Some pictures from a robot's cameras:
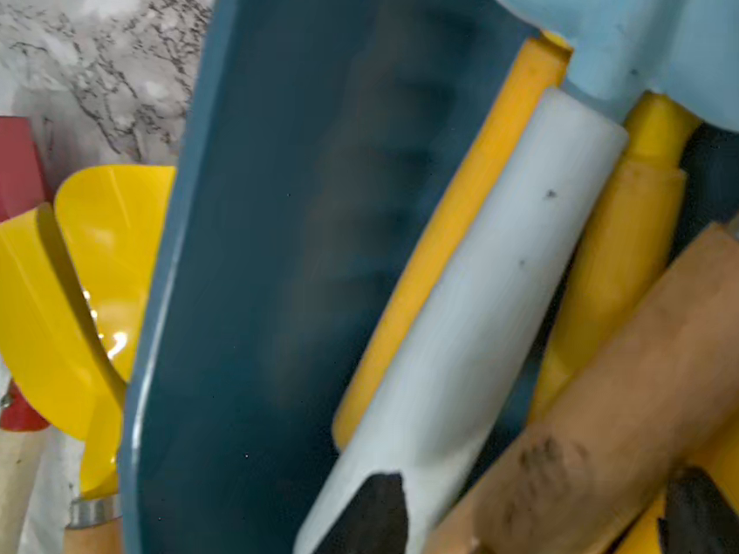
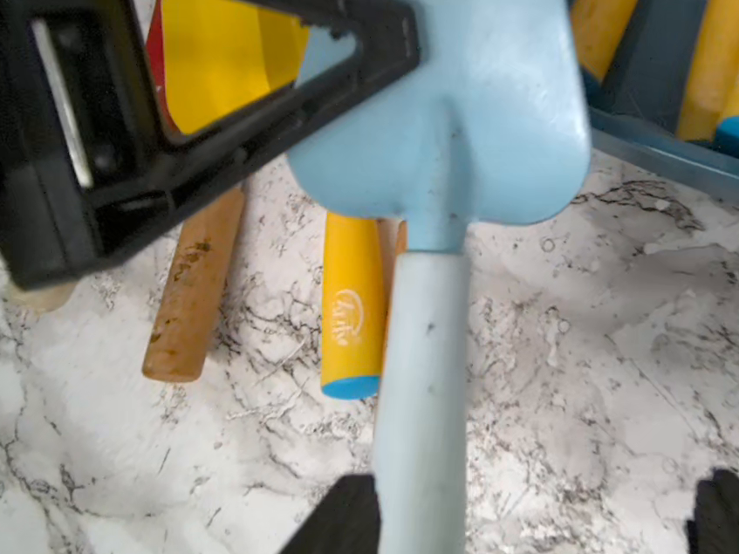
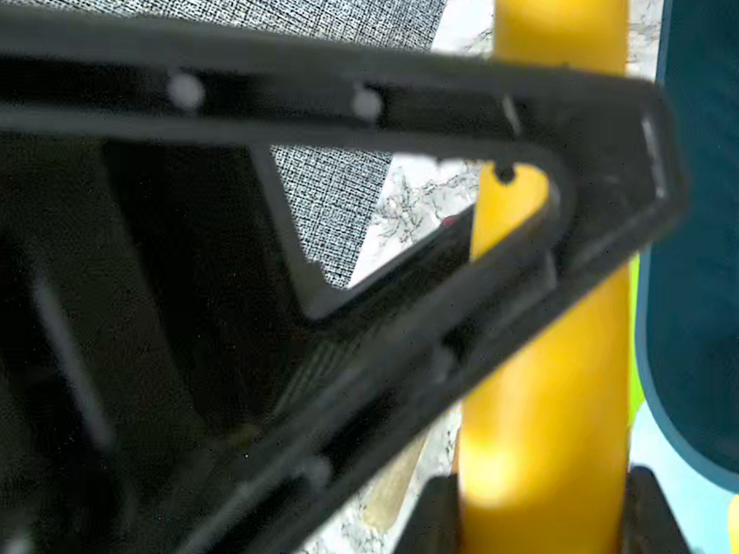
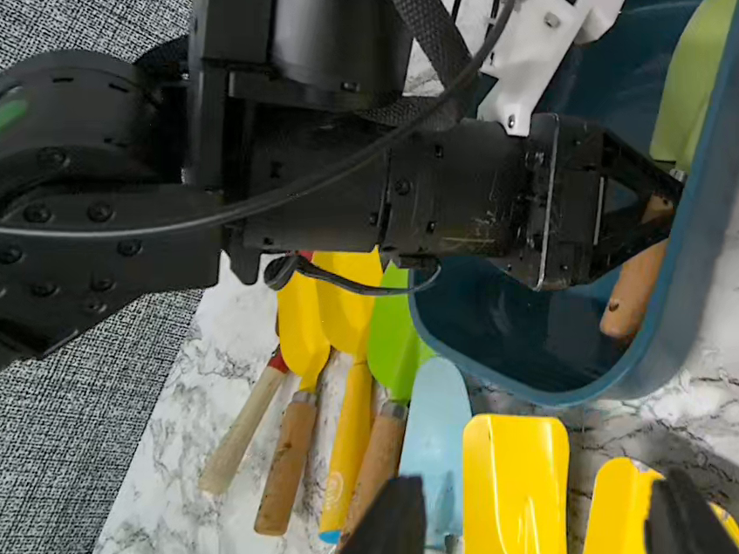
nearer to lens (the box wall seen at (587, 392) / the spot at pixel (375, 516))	the spot at pixel (375, 516)
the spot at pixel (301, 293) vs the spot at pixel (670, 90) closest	the spot at pixel (670, 90)
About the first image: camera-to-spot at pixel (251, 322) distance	129 millimetres
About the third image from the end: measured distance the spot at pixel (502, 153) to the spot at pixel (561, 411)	117 millimetres
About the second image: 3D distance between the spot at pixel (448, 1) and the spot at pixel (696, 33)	142 millimetres
